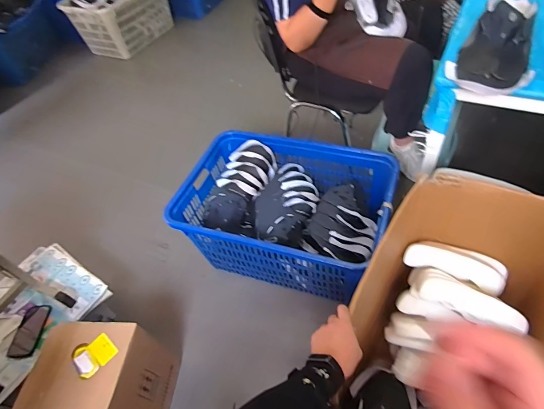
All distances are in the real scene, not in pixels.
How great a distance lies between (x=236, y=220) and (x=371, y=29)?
0.902 meters

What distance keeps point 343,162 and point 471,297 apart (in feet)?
2.296

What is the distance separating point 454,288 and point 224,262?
2.719 ft

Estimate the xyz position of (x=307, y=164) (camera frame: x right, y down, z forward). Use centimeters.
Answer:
(15.7, -16.8, 145.0)

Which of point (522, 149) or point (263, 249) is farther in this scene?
point (522, 149)

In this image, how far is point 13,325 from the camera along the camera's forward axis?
1213mm

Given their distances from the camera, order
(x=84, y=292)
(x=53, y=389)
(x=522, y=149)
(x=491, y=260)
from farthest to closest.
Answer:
(x=522, y=149) → (x=84, y=292) → (x=491, y=260) → (x=53, y=389)

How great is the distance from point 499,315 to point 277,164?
94.7 centimetres

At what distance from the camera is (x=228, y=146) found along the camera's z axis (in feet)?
4.791

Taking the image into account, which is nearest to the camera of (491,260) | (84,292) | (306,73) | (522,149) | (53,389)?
(53,389)

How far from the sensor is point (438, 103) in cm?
92.9

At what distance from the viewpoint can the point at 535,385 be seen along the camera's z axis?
16.8 cm

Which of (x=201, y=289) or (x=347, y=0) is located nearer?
(x=347, y=0)

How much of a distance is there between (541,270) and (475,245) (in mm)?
181

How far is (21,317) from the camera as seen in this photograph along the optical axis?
4.013 feet

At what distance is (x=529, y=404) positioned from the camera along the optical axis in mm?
166

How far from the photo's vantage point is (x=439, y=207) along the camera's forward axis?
101.5cm

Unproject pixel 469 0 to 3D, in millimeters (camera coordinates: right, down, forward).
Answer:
(673, -691, 1145)

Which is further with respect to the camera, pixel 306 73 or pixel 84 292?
pixel 306 73

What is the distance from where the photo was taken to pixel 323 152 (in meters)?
1.405

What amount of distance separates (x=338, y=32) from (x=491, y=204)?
0.820 meters

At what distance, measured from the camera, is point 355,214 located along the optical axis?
118.7 centimetres

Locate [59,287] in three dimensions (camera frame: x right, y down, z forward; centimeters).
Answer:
(-75.3, 29.8, 127.4)
